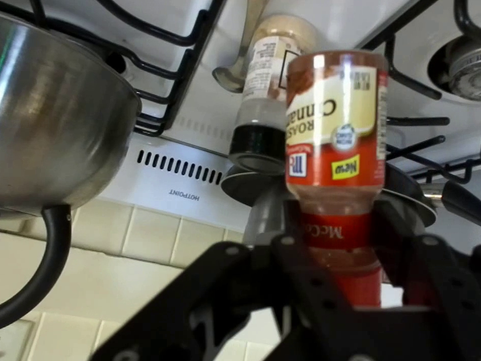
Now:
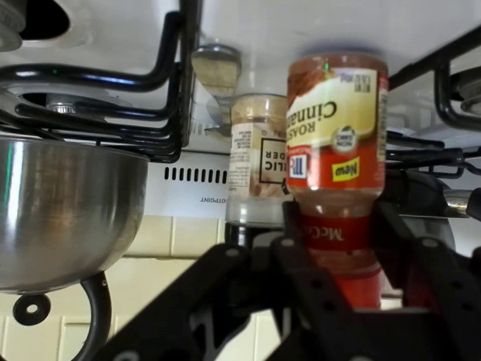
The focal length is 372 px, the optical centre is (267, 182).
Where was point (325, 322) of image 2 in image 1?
on the gripper
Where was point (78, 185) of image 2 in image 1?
[74, 90]
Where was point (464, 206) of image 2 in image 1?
[438, 196]
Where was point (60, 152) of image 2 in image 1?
[66, 52]
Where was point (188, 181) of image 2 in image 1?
[161, 169]
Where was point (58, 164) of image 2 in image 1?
[61, 63]
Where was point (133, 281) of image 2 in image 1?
[72, 272]
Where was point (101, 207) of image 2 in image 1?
[90, 124]
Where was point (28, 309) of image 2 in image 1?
out of view
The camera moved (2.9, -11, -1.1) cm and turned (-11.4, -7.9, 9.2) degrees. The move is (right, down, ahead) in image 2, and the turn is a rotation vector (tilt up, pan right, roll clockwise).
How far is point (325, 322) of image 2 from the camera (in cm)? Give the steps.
In image 1: it moves with the camera, so can't triangulate
Depth: about 8.1 cm
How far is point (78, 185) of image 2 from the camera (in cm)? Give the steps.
In image 1: (74, 90)
Lens distortion: small
Corrected for the turn = (74, 90) rotated by (11.4, 7.9, -9.2) degrees = (108, 44)
Parallax in y = 44 - 185 = -141 px
Pixels from centre = 44 - 182 = -138 px
Depth = (focal length * move down - pixels from centre * move ahead) / parallax = (372 * (-11) - (-138) * (-1.1)) / (-141) = (-4092 - 151.8) / (-141) = -4243.8 / (-141) = 30.1 cm
